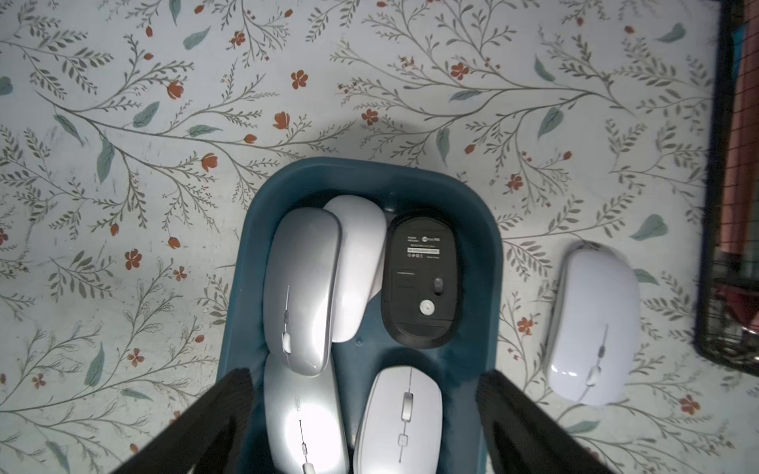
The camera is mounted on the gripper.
What about the silver mouse at [301, 265], within 4 cm of the jaw tips? No
How far forward is the white mouse at [359, 214], measured from the fingertips along where the gripper points? 12.5 cm
sideways and vertical correction to aim the gripper at the white mouse at [359, 214]? Left: 0.9 cm; up: 0.9 cm
